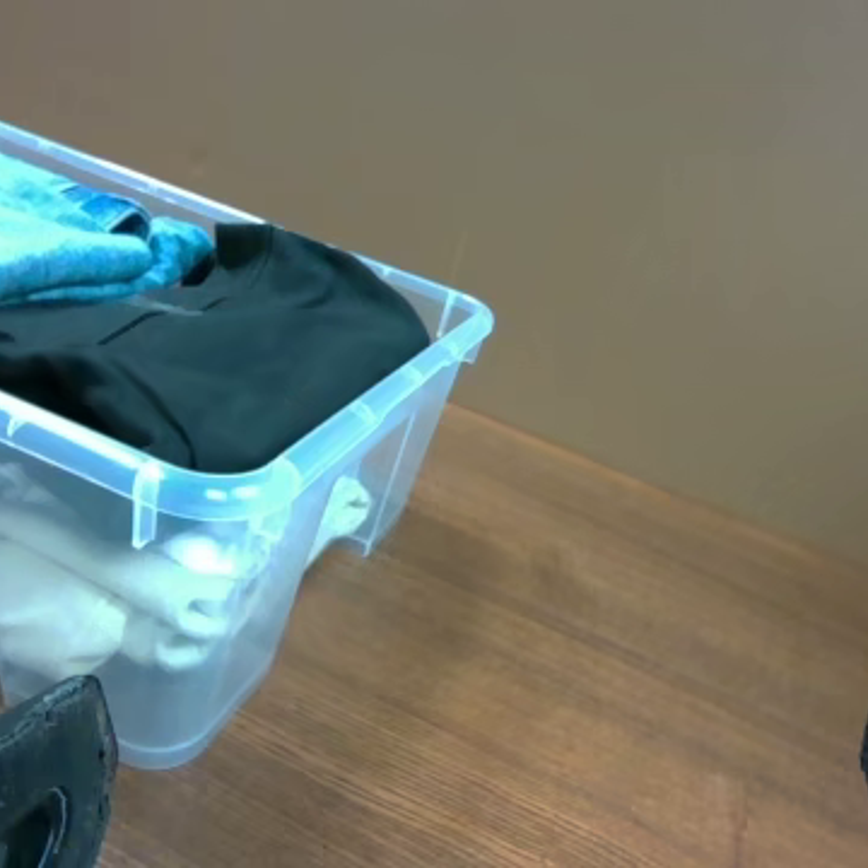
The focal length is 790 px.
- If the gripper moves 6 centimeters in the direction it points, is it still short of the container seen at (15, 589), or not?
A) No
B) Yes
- B
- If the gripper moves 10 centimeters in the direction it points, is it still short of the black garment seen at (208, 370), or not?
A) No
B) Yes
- B
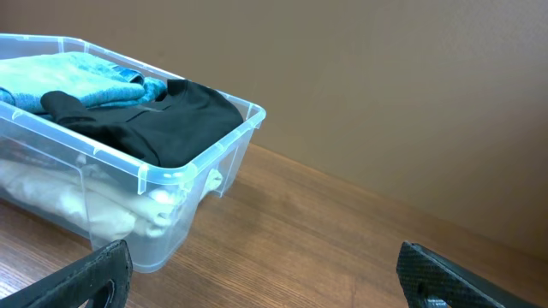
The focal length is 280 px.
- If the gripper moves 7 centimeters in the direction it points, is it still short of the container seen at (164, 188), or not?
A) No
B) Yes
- B
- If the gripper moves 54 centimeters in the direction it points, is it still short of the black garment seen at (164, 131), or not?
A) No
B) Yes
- A
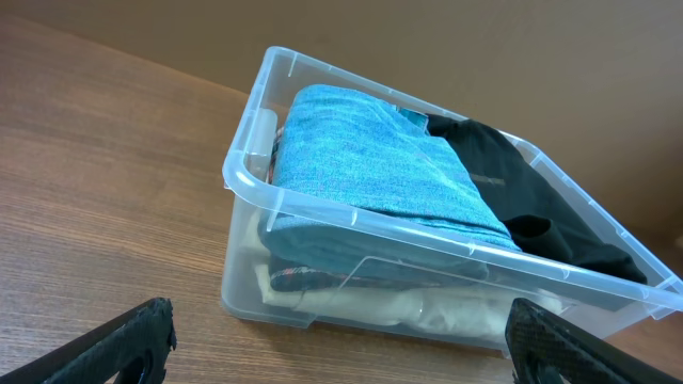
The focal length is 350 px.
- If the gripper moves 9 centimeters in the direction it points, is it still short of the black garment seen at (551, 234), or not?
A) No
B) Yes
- B
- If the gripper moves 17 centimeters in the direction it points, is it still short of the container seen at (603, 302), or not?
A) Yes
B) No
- B
